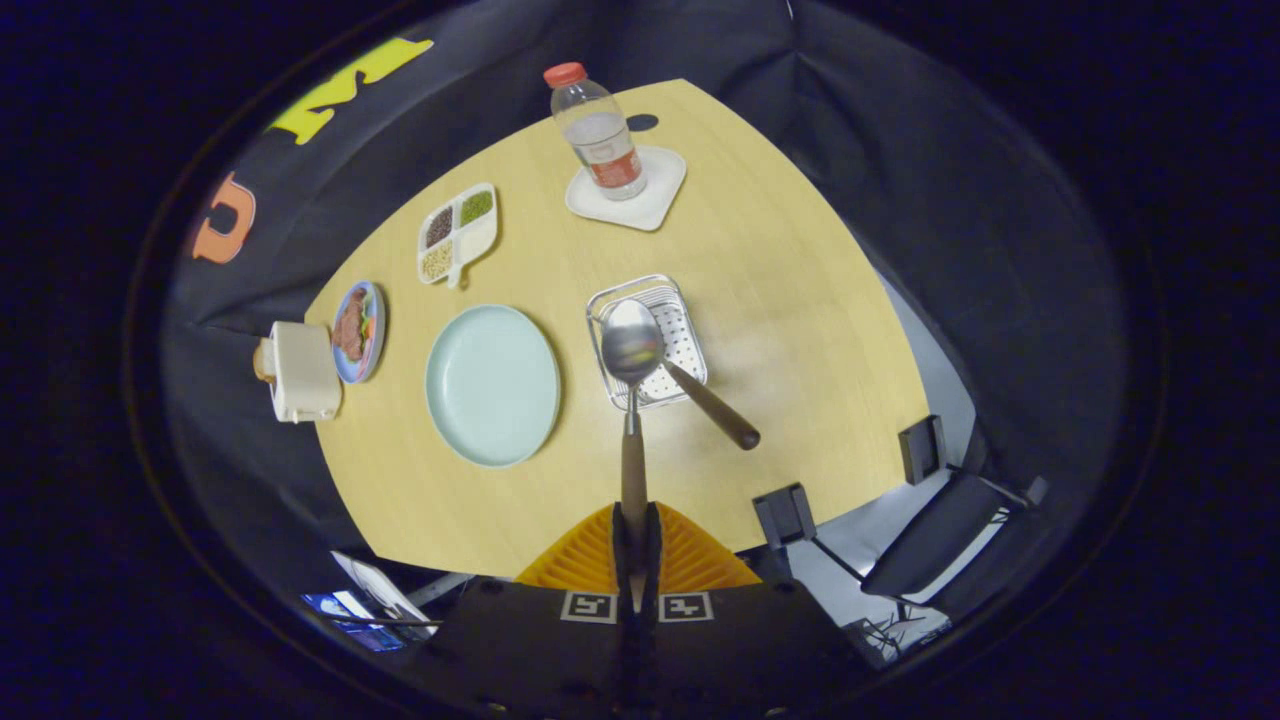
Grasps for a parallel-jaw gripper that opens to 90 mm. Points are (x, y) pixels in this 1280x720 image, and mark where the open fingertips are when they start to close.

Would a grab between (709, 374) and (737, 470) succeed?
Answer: Yes

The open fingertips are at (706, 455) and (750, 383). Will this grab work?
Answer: Yes

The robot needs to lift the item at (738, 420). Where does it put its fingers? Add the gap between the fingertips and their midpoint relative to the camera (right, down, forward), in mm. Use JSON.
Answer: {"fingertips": [[653, 354], [778, 456]], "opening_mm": 88, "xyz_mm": [34, 23, 156]}

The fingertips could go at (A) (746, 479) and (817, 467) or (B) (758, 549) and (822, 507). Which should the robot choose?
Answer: B

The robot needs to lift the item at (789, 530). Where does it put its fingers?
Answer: [[751, 527], [817, 505]]

